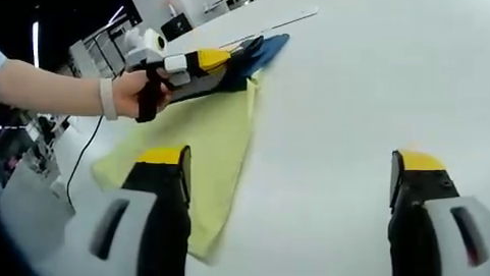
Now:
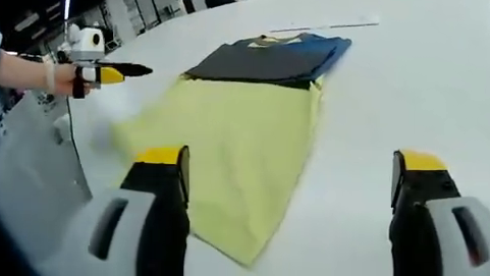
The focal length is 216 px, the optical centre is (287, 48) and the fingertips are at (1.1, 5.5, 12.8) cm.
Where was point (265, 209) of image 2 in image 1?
[213, 203]
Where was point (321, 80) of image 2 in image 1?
[257, 75]
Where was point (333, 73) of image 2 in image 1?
[271, 68]
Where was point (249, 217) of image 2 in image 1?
[200, 213]
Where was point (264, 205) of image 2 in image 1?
[212, 199]
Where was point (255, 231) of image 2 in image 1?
[206, 224]
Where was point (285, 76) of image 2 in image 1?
[227, 81]
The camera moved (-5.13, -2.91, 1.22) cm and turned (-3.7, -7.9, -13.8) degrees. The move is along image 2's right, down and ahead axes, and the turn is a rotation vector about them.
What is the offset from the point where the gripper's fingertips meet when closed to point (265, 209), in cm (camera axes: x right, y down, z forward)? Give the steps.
Match in image 1: (213, 203)
Lens distortion: too large to triangulate
Estimated depth ≈ 14.1 cm
Right of the camera ≈ -1.8 cm
Down from the camera ≈ 13.2 cm
Offset = (right, down, depth) - fingertips = (-1.8, 13.2, 14.1) - (1.1, 5.5, 12.8) = (-2.9, 7.7, 1.3) cm
Between the fingers? no
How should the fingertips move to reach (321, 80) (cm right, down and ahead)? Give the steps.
Match in image 1: (257, 75)
Lens distortion: small
Corrected for the turn = (257, 75) rotated by (3.7, 7.9, 13.8) degrees = (283, 57)
Shift in x = 283 - 321 = -38 px
Pixels from centre = 283 - 287 = -4 px
Depth = (focal length × move right - pixels from centre × move ahead) / shift = (216 × (-5.13) - (-4) × 1.22) / (-38) = (-1108.08 - (-4.88)) / (-38) = -1103.2 / (-38) = 29.0 cm
Right of the camera = (x - centre x) × depth / focal length = (321 - 287) × 29.0 / 216 = 4.6 cm
Down from the camera = (y - centre y) × depth / focal length = (80 - 48) × 29.0 / 216 = 4.3 cm
Offset = (right, down, depth) - fingertips = (4.6, 4.3, 29.0) - (1.1, 5.5, 12.8) = (3.5, -1.2, 16.2) cm
Between the fingers? no
